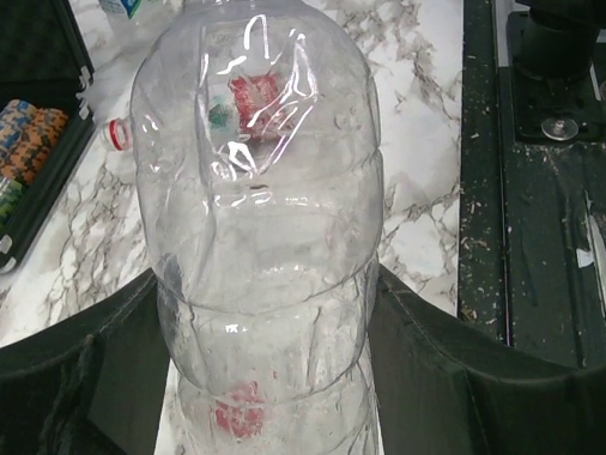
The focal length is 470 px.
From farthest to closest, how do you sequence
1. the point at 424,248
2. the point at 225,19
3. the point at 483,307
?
1. the point at 424,248
2. the point at 483,307
3. the point at 225,19

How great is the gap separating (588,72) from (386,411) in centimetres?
45.9

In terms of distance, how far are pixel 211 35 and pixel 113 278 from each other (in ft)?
1.151

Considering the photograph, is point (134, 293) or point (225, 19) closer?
point (225, 19)

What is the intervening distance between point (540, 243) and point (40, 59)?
0.526 metres

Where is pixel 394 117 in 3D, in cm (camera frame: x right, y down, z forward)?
(9.1, -10.9, 46.5)

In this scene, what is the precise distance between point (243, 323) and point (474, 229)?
1.063 feet

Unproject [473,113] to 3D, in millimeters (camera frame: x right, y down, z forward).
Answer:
(168, -112, 460)

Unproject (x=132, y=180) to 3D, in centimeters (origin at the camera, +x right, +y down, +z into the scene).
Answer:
(-17.2, -4.8, 46.6)

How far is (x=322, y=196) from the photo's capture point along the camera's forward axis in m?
0.092

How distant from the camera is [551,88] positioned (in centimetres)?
44.3

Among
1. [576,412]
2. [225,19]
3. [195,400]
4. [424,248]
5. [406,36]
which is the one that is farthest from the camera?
[406,36]

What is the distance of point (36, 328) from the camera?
14.93 inches

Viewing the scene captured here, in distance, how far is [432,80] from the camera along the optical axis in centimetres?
49.0

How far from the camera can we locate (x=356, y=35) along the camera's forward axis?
556 mm

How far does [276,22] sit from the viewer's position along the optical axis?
3.55 inches

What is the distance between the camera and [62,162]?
1.526 ft

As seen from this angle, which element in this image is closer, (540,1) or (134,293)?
(134,293)

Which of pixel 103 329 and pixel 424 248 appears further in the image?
pixel 424 248

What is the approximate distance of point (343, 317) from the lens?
0.343ft

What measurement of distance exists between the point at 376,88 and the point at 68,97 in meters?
0.332

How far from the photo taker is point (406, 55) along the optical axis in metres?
0.520

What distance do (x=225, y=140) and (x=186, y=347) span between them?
0.047 m
